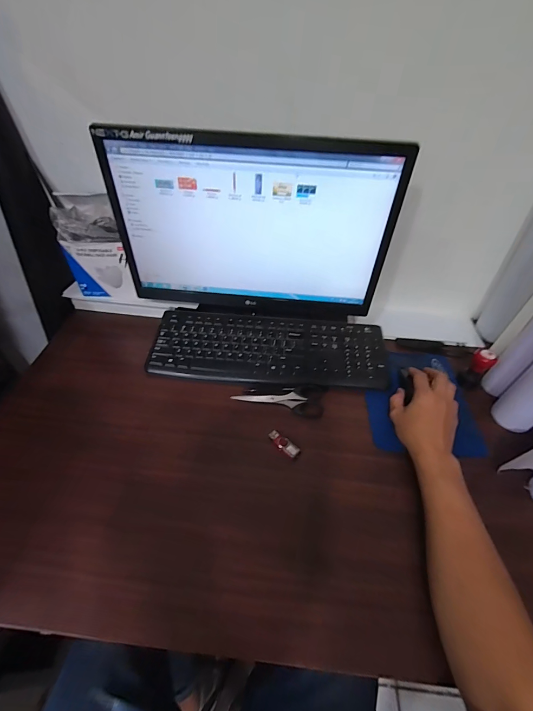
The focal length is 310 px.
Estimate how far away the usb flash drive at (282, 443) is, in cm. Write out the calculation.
Opposite edges: (269, 433), (298, 456)
Physical size ~ 5.6 cm
Apparent size = sqrt((298 - 269)**2 + (456 - 433)**2) = 37 px
Distance from the camera = focal length * physical size / apparent size = 310 * 5.6 / 37 = 46.9 cm
